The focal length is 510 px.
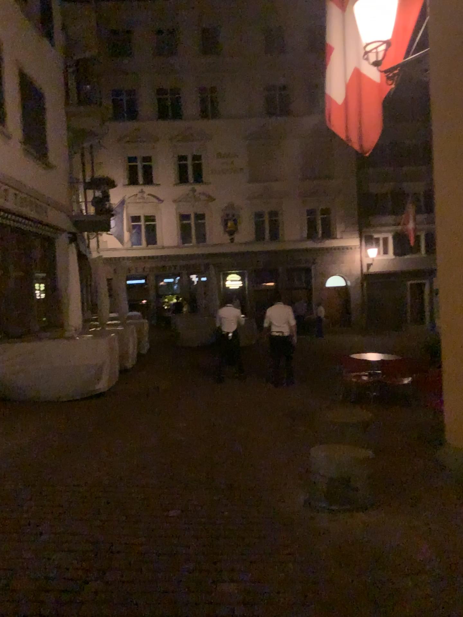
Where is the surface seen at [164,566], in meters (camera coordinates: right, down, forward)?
(-0.39, 1.56, 3.02)

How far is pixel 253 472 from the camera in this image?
4602mm

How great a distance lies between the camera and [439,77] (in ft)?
13.9

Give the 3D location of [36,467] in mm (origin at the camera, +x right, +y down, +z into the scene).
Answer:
(-1776, 1517, 4680)

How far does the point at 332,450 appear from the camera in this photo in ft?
13.3

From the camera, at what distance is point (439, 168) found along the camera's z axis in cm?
439

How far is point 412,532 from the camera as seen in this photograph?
3326 millimetres

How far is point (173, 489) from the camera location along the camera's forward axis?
4.19 m

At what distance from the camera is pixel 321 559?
3064 millimetres

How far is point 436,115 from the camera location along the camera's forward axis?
434cm

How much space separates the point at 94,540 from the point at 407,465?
8.84ft

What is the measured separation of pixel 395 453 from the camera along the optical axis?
15.6ft

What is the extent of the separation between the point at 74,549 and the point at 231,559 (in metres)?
0.98

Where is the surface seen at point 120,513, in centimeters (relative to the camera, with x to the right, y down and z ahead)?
(-80, 153, 371)
